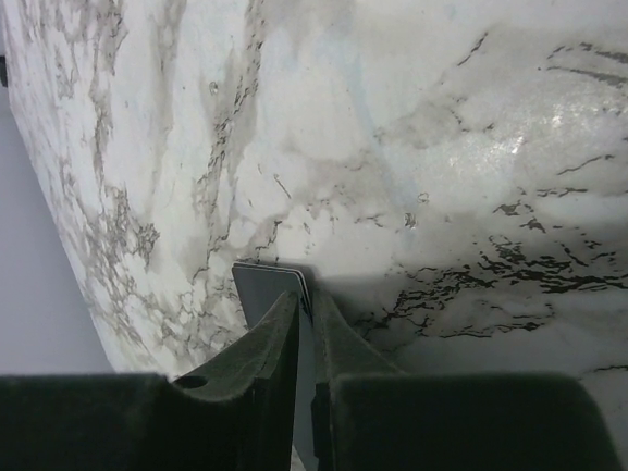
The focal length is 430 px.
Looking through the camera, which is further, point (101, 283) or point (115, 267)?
point (101, 283)

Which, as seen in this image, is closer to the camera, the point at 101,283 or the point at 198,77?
the point at 198,77

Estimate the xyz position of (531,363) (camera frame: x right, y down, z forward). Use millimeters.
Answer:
(49, 29, 94)

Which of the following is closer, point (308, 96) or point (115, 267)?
point (308, 96)

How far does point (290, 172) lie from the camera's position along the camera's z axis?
14.5 centimetres

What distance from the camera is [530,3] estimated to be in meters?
0.073

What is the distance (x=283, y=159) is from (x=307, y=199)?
0.65 inches

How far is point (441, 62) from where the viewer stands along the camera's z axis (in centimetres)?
9.0

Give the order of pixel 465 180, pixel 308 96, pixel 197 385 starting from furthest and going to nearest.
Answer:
pixel 308 96, pixel 465 180, pixel 197 385

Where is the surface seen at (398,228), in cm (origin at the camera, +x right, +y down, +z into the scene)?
(2.3, -0.2, 11.4)

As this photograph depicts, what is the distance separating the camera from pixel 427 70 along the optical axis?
0.093 metres

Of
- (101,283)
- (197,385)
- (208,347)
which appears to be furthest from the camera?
(101,283)

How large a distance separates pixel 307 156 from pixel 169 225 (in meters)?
0.154

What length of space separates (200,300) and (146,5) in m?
0.156

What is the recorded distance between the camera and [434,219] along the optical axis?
0.103 m

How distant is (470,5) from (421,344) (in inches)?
3.31

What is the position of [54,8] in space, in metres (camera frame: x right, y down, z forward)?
(-0.189, -0.166, 0.316)

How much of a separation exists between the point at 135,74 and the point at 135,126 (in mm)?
35

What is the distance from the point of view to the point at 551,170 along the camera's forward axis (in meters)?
0.079

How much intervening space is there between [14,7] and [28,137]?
0.278 metres

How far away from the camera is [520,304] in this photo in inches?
3.61

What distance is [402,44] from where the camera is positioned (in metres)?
0.096

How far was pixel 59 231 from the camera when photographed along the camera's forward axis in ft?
2.344
